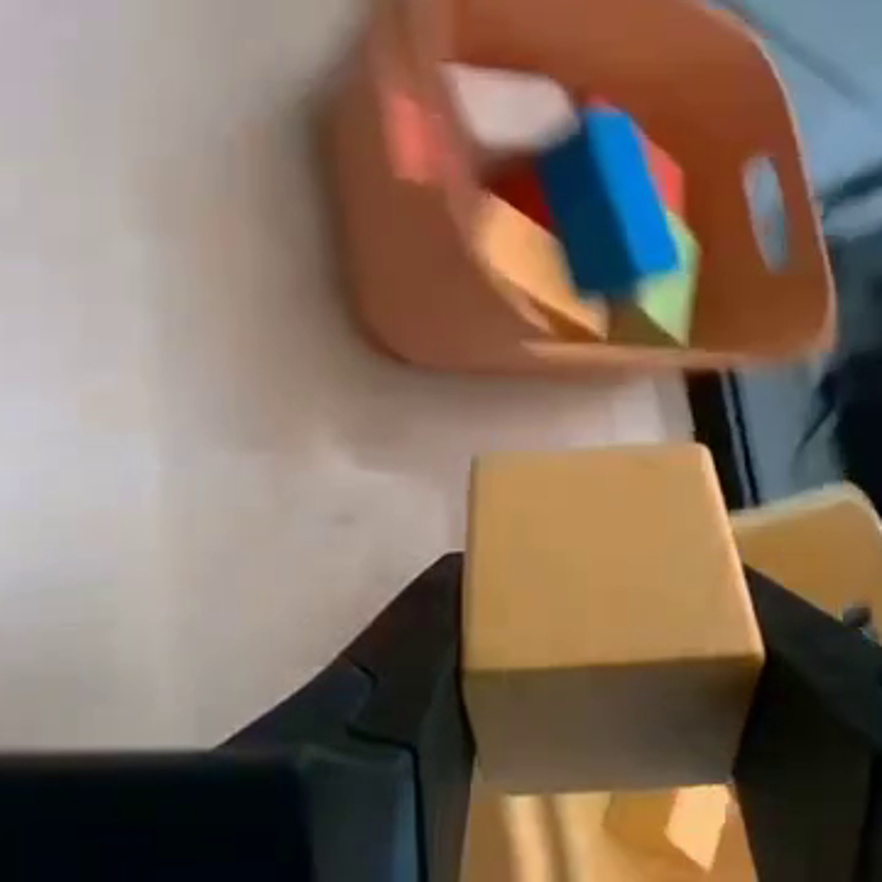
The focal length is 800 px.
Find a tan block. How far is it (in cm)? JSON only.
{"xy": [611, 635], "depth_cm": 8.0}
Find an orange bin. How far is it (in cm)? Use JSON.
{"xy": [665, 57], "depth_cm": 32.9}
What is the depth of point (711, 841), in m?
0.30
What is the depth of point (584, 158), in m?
0.28
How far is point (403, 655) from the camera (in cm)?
7.4
